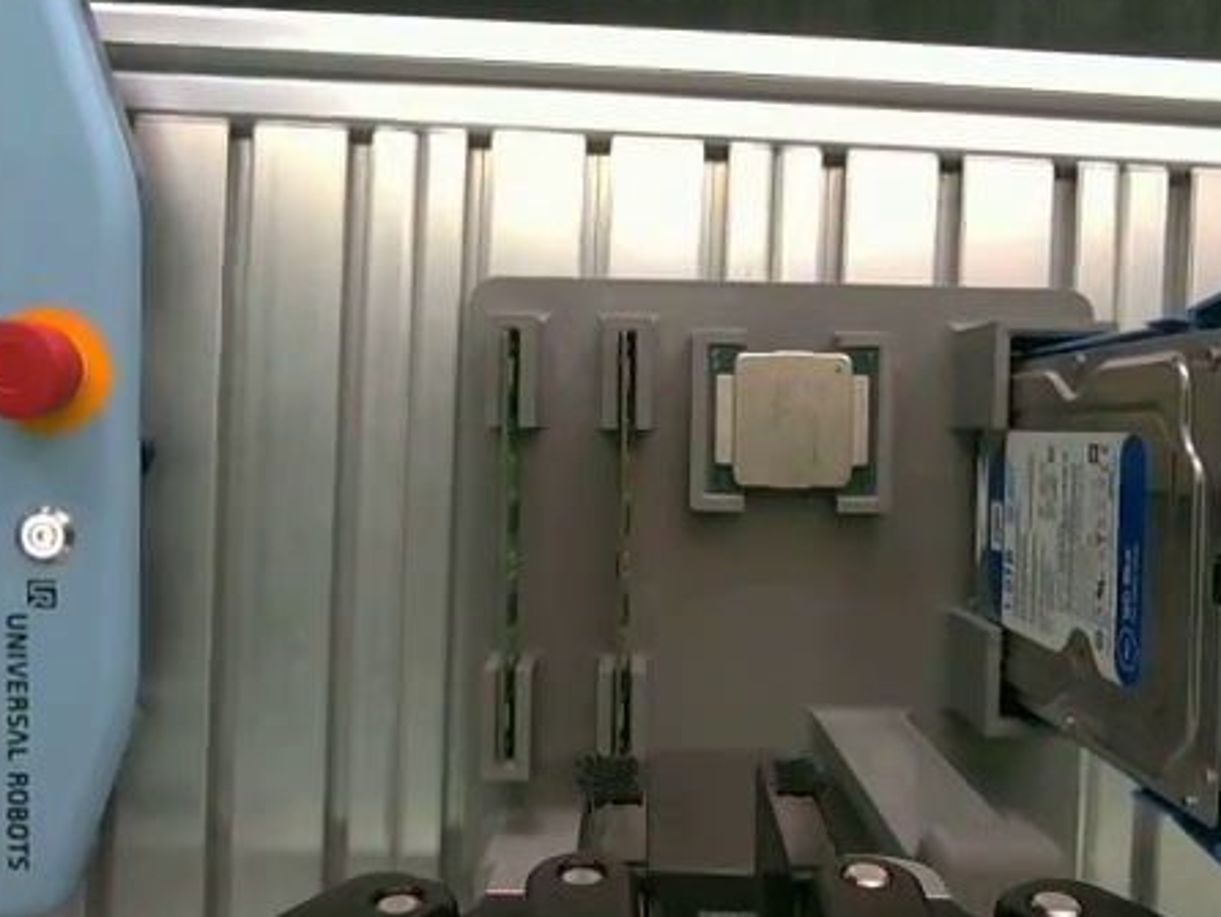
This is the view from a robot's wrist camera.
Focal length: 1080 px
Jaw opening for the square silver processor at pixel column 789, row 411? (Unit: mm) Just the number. 48
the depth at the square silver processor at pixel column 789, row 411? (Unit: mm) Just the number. 344
